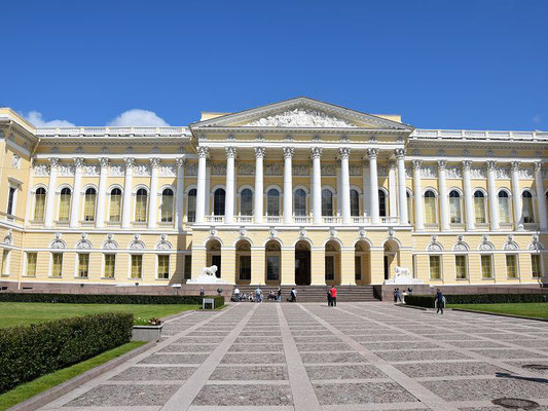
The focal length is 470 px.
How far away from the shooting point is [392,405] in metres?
7.29

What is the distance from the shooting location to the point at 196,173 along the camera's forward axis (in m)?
49.9

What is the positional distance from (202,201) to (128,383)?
36821 millimetres

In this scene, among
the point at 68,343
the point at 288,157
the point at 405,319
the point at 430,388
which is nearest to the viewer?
the point at 430,388

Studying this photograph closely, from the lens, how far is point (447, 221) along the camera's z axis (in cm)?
4936

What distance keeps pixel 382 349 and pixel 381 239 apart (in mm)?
32389

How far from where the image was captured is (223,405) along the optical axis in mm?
7476

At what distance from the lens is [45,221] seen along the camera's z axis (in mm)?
48792

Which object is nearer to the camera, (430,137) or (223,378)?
(223,378)

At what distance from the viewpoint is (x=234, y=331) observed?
1781cm

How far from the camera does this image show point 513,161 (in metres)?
49.7

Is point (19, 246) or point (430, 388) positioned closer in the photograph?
point (430, 388)

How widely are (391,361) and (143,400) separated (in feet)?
19.4

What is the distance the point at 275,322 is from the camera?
21646mm

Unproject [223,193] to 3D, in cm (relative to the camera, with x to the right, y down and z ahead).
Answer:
(-525, -124, 4940)

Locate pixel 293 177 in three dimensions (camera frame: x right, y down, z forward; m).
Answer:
(2.06, -2.97, 49.53)

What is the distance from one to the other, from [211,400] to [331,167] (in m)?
43.2

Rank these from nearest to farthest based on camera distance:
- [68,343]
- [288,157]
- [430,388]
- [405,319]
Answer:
1. [430,388]
2. [68,343]
3. [405,319]
4. [288,157]

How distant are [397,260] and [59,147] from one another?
36.5 metres

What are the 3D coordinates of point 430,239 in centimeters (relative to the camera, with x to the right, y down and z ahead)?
(1638, 361, 4901)

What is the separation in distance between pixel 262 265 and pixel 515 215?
27.6m

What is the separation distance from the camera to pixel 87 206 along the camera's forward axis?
49.8 m

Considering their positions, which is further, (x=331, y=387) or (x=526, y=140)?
(x=526, y=140)
